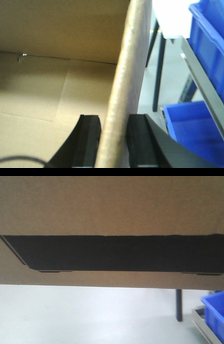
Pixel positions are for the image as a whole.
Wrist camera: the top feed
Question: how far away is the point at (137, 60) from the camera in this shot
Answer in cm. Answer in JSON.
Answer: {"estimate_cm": 11.4}

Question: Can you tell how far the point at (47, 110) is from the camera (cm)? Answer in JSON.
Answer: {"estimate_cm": 32.4}

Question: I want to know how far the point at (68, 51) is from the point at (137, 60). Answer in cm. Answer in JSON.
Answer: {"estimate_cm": 20.8}

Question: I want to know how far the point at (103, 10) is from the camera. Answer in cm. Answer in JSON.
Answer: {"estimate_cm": 18.5}

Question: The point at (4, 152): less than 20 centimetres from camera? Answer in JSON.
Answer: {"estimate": false}

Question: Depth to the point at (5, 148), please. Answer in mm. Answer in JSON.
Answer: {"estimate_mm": 308}

